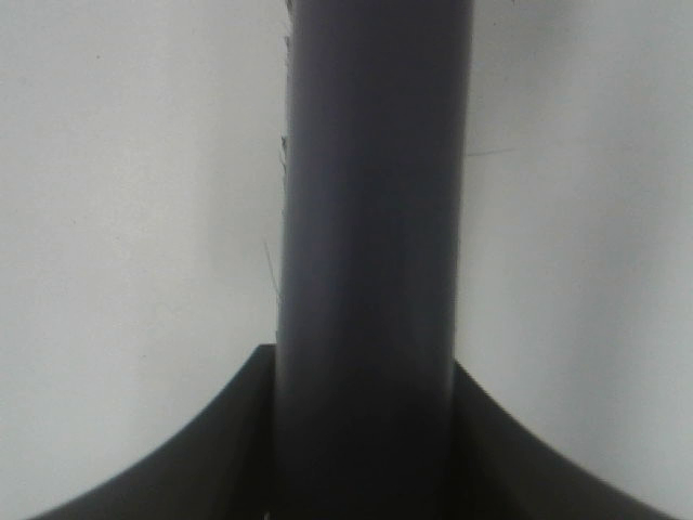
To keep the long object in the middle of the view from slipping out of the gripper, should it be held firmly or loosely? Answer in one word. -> Firmly
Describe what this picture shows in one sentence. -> A long, blurry, dark object runs down the middle of the view in front of a pale surface, with dark gripper fingers on either side at the bottom.
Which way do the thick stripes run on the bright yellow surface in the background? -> The background surface isn't yellow or striped; it is a plain pale grey-white with a few thin, dark marks.
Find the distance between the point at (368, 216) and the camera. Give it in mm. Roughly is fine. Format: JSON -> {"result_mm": 83}
